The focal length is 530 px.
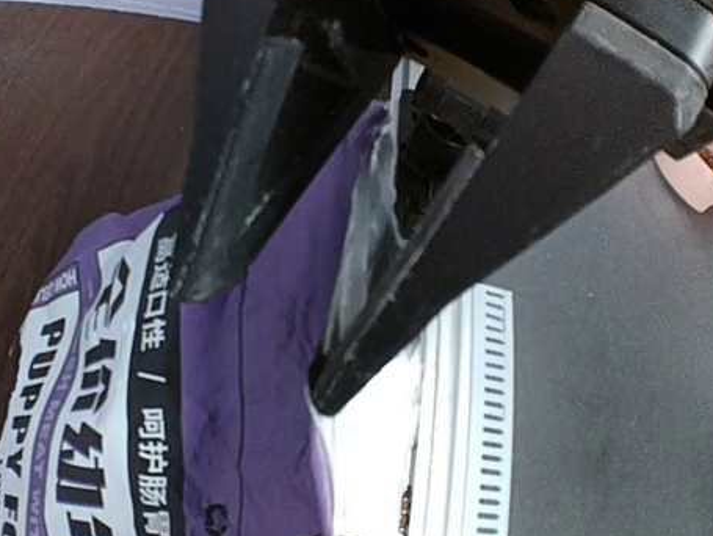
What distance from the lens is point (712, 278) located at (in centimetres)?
55.6

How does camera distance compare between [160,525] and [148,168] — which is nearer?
[160,525]

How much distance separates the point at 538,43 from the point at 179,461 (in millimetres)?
119

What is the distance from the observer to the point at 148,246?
162 millimetres

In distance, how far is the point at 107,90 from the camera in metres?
0.464

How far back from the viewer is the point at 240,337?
0.411 ft

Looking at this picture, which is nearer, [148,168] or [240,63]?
[240,63]

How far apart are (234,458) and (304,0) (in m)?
0.096

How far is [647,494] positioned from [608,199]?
0.326 m

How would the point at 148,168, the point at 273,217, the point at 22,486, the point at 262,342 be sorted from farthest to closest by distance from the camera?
the point at 148,168
the point at 22,486
the point at 262,342
the point at 273,217

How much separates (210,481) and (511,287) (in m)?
0.391

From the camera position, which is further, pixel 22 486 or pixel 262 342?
pixel 22 486

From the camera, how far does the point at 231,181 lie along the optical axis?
0.086 metres

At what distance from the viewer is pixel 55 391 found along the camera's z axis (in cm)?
16.0

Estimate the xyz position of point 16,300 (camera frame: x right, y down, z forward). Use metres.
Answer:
(-0.260, 0.022, 0.346)

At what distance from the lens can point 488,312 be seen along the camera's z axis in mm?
443

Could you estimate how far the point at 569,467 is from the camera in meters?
0.393

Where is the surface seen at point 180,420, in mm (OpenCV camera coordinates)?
(-44, 38, 124)

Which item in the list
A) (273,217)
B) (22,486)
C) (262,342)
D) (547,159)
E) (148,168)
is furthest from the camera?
(148,168)

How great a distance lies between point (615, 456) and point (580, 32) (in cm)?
45.0

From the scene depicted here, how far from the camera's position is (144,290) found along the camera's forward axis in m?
0.152

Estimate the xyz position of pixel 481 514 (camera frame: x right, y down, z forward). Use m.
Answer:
(0.096, 0.183, 0.358)

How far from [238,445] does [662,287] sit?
0.547 m
